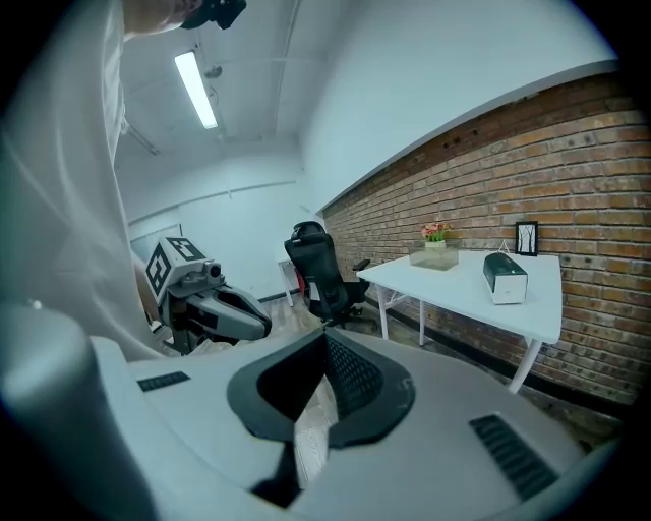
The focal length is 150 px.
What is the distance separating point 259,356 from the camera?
6.3 centimetres

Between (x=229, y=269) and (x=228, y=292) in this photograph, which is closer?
(x=228, y=292)

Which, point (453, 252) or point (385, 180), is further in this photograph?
point (385, 180)

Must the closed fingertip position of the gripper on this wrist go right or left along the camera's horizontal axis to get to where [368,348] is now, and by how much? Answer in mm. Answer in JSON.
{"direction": "right", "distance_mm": 29}

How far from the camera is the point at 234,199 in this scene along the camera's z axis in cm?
255.6

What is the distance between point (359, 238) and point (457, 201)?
122.1 cm

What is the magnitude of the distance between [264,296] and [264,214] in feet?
5.16

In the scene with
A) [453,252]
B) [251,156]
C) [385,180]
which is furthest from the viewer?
[251,156]

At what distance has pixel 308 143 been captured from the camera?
230.5 cm

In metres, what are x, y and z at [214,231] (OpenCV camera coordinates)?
(-2.073, -0.458, 2.481)

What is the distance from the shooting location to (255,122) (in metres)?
2.13

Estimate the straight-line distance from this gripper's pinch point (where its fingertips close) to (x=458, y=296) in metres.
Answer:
0.45

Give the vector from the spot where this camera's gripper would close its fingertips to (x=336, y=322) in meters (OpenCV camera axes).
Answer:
(0.108, 0.602, 1.354)

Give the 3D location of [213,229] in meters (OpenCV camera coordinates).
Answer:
(-2.094, -0.496, 2.474)

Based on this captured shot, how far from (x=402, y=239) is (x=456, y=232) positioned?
18.89 inches

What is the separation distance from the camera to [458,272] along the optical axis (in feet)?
1.61

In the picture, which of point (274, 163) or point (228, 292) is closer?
point (228, 292)

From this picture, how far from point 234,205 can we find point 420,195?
292.1 cm

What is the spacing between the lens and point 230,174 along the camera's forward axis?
8.148 ft

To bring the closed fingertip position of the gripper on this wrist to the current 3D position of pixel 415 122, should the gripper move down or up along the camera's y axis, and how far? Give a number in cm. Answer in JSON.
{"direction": "up", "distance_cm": 82.7}

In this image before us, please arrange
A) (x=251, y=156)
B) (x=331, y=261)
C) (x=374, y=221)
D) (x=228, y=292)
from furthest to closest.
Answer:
1. (x=251, y=156)
2. (x=374, y=221)
3. (x=331, y=261)
4. (x=228, y=292)

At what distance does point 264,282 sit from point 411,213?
2.64m

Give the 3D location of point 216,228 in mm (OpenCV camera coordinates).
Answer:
(-2034, -514, 2488)

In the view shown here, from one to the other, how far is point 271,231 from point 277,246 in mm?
311

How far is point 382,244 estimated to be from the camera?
58.46 inches

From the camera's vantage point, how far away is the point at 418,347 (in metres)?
1.02

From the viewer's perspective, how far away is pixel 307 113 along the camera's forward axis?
1.98 meters
